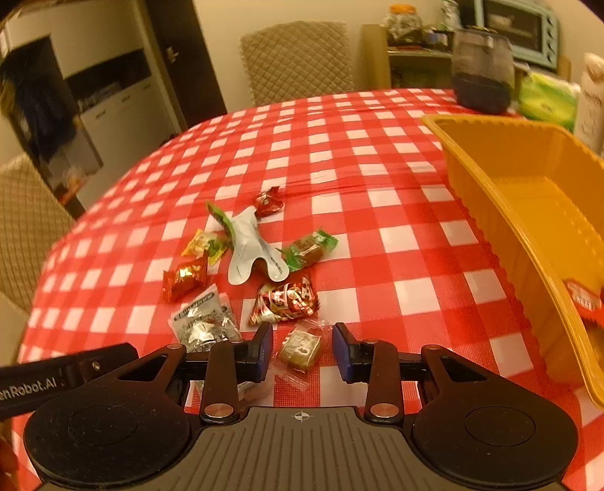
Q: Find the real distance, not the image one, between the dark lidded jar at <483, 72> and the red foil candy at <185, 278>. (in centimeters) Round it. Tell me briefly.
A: Approximately 54 cm.
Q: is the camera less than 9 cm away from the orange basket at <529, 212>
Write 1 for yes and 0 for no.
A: 0
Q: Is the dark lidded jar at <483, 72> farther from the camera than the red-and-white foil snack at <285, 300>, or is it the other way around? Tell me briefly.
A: Looks like the dark lidded jar.
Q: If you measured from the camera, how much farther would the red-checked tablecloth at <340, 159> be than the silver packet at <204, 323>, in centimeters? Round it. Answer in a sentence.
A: That's about 15 cm.
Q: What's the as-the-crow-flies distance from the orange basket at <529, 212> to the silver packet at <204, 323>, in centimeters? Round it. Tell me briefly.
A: Approximately 30 cm.
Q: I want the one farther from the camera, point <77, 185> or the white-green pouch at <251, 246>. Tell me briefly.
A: Point <77, 185>, I'd say.
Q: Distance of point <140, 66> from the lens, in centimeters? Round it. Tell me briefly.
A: About 204 cm from the camera.
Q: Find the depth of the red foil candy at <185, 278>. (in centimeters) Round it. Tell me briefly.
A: 21 cm, roughly.
